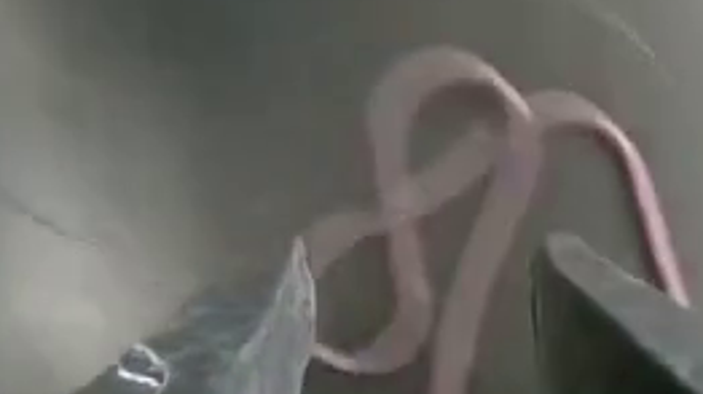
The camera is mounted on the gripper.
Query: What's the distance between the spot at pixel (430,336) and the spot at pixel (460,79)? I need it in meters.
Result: ~0.050m
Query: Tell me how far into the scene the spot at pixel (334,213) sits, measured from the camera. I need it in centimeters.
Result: ~16.2cm
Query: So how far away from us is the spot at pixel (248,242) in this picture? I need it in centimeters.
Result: ~16.0cm
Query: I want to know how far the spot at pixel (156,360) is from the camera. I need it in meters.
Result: ~0.073m
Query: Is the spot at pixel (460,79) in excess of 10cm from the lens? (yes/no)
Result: Yes
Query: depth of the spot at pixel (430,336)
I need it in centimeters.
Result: ~15.7cm
